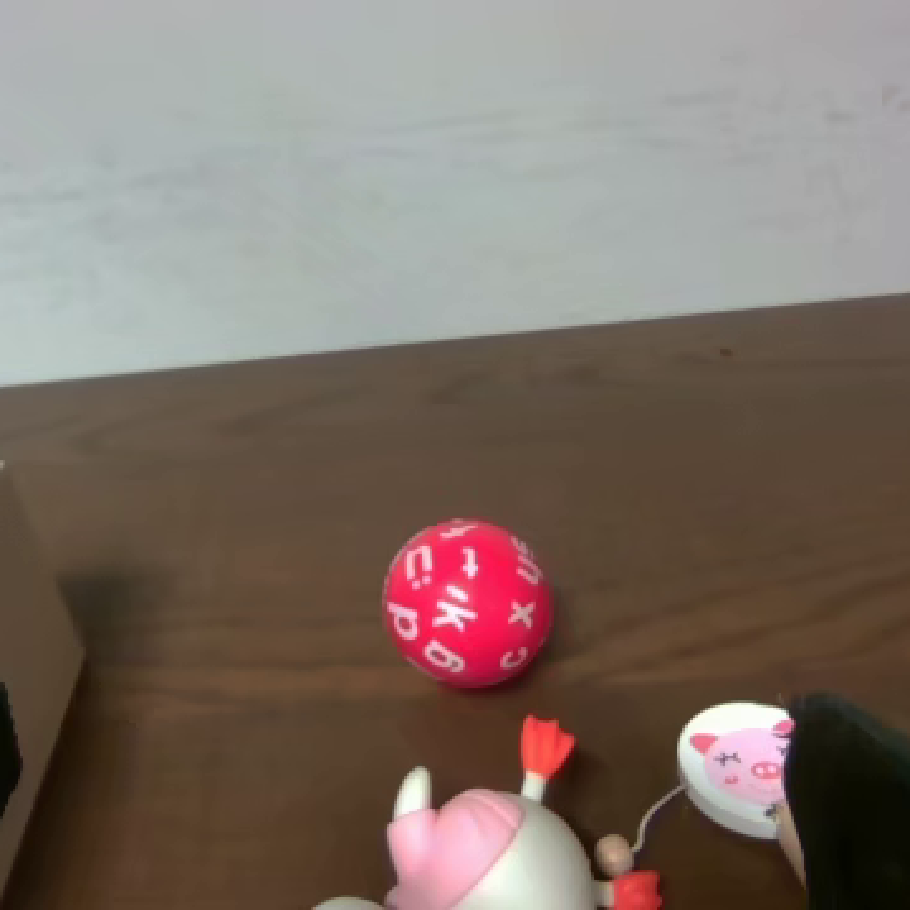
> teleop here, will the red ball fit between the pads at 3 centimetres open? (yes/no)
No
